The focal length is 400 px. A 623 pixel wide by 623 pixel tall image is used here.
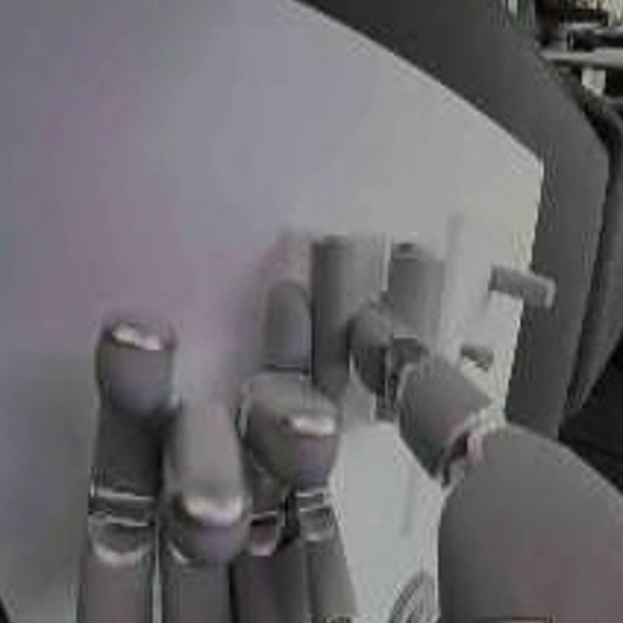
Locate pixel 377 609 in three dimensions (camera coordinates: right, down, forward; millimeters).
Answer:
(43, 162, 231)

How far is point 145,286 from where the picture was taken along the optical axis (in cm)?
10.6

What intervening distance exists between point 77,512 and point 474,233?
8.64 inches

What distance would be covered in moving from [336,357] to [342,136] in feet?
0.21

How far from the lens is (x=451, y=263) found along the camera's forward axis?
20.3 centimetres

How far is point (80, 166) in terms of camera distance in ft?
0.29

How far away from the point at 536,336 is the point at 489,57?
9.84 inches

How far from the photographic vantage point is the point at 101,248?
0.10 m

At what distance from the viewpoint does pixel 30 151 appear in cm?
8.1

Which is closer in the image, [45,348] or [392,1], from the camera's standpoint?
[45,348]

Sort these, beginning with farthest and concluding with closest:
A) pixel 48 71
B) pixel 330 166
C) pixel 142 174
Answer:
pixel 330 166, pixel 142 174, pixel 48 71

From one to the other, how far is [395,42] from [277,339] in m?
0.11

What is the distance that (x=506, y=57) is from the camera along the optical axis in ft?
0.72

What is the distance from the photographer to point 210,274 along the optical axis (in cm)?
11.9

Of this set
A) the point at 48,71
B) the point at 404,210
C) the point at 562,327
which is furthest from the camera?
the point at 562,327

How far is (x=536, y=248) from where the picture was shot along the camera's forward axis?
0.31 meters

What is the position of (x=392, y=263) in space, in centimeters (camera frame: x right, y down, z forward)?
(3.0, -1.5, 14.8)

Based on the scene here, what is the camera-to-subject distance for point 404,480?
0.22 m

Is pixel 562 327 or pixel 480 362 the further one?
pixel 562 327

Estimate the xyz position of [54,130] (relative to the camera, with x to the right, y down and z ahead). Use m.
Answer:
(-0.062, -0.037, 0.084)

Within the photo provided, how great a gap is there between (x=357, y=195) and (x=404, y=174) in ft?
0.10

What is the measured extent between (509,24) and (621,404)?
2.80m
